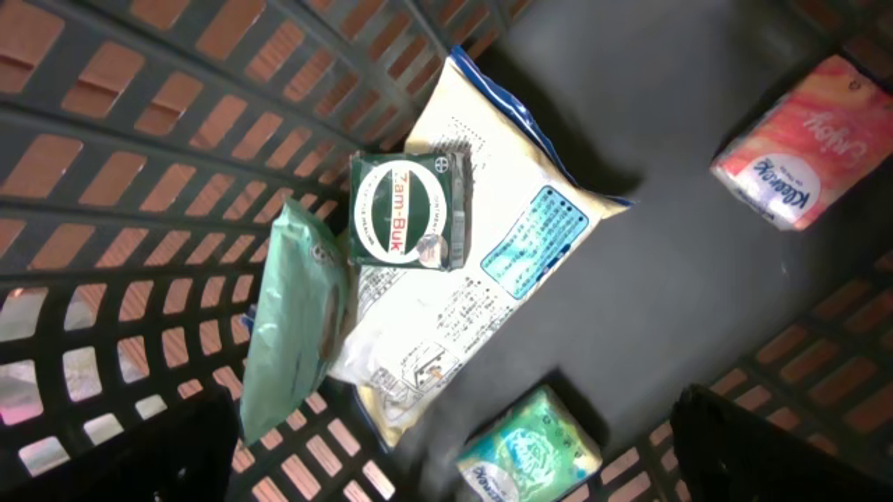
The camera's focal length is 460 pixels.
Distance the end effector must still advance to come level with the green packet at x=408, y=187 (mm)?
167mm
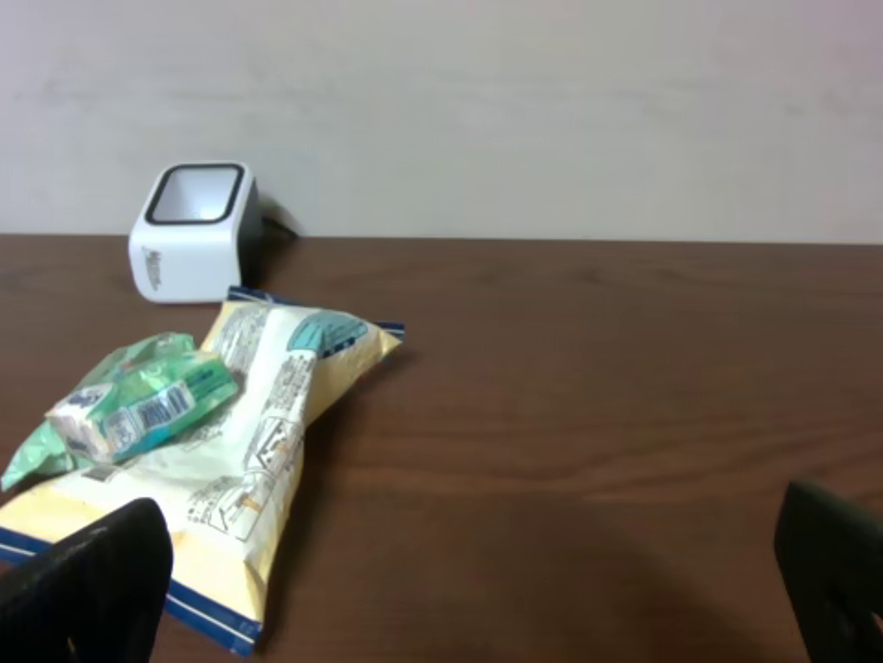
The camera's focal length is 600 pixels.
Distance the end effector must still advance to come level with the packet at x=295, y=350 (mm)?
220mm
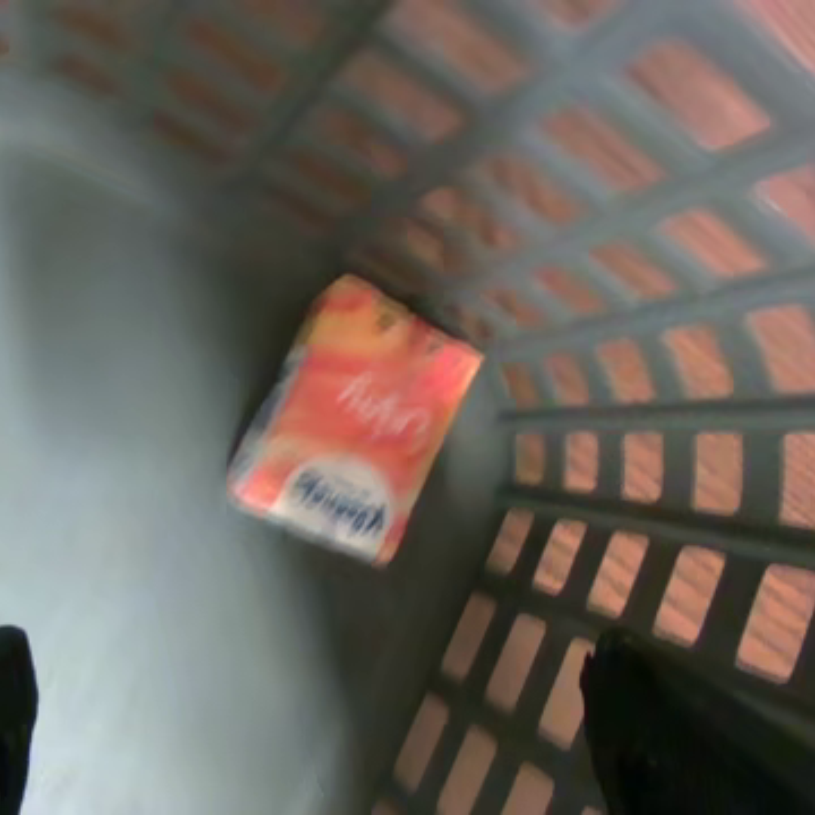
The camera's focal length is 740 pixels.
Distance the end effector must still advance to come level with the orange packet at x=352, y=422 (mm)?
121mm
